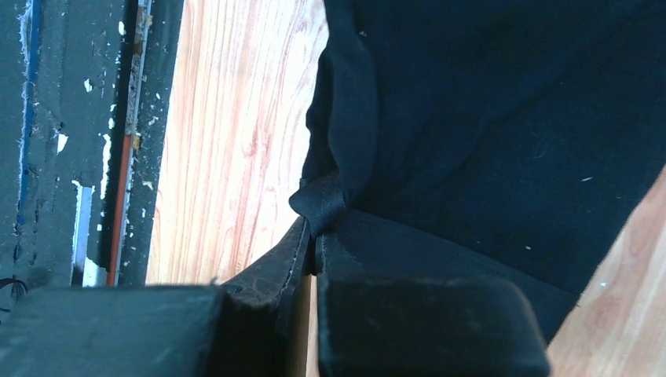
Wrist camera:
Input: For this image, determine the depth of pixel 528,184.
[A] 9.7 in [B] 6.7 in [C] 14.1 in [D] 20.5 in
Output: [B]
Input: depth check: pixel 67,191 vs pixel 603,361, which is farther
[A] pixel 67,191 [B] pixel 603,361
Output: [A]
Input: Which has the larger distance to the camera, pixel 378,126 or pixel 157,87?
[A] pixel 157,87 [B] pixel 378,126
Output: [A]
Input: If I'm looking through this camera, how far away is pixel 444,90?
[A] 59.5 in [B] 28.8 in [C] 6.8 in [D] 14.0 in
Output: [C]
